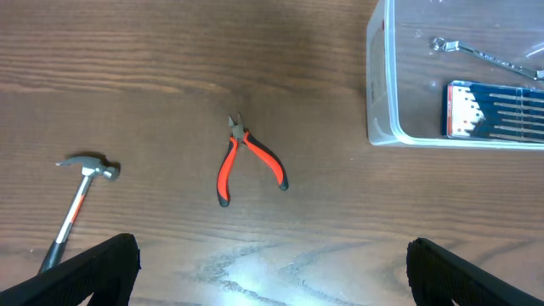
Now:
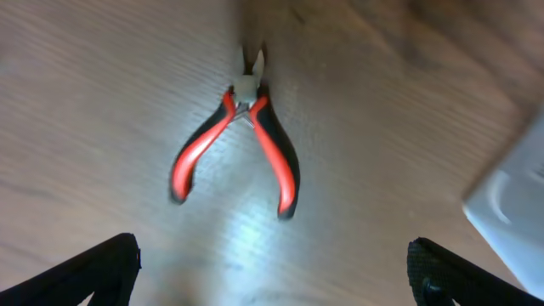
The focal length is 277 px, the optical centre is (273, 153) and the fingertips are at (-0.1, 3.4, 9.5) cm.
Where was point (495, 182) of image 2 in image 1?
[373, 122]
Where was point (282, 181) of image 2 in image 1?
[274, 168]
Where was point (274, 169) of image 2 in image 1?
[267, 163]
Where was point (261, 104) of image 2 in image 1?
[247, 134]
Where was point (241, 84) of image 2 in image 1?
[235, 130]
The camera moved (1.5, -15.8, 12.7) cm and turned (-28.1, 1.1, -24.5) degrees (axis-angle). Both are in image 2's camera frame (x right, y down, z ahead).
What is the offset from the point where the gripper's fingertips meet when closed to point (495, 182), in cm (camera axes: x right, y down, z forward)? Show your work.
In image 1: (373, 122)
Lens distortion: small
Without the rotation = (373, 122) rotated by (28.1, -1.1, 24.5) degrees = (418, 24)
Parallax in y = 24 - 182 = -158 px
Pixels from centre = 24 - 153 = -129 px
Depth = (focal length * move down - pixels from centre * move ahead) / parallax = (277 * (-15.8) - (-129) * 12.7) / (-158) = (-4376.6 - (-1638.3)) / (-158) = -2738.3 / (-158) = 17.3 cm
Right of the camera ~ 14.1 cm
Down from the camera ~ 1.9 cm
Offset = (right, down, depth) - fingertips = (14.1, 1.9, 17.3) - (-0.1, 3.4, 9.5) = (14.2, -1.5, 7.8) cm
Between the fingers? no
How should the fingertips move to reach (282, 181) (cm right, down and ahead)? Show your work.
In image 1: (274, 168)
Lens distortion: small
Without the rotation = (274, 168) rotated by (28.1, -1.1, 24.5) degrees = (293, 26)
Parallax in y = 26 - 181 = -155 px
Pixels from centre = 26 - 153 = -127 px
Depth = (focal length * move down - pixels from centre * move ahead) / parallax = (277 * (-15.8) - (-127) * 12.7) / (-155) = (-4376.6 - (-1612.9)) / (-155) = -2763.7 / (-155) = 17.8 cm
Right of the camera = (x - centre x) * depth / focal length = (282 - 273) * 17.8 / 277 = 0.6 cm
Down from the camera = (y - centre y) * depth / focal length = (181 - 153) * 17.8 / 277 = 1.8 cm
Offset = (right, down, depth) - fingertips = (0.6, 1.8, 17.8) - (-0.1, 3.4, 9.5) = (0.7, -1.6, 8.3) cm
Between the fingers? no
